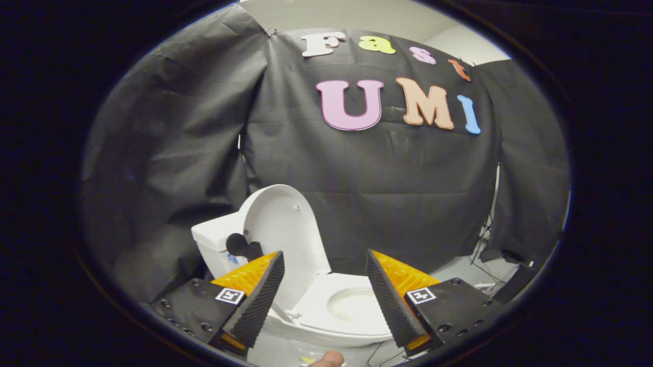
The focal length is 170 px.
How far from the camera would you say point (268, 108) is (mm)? 682 mm
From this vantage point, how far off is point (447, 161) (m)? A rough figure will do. 0.69 m
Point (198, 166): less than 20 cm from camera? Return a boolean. False
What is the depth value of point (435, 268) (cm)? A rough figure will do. 82 cm
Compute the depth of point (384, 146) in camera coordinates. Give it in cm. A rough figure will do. 69 cm
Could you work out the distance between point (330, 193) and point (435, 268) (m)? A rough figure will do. 0.90 m
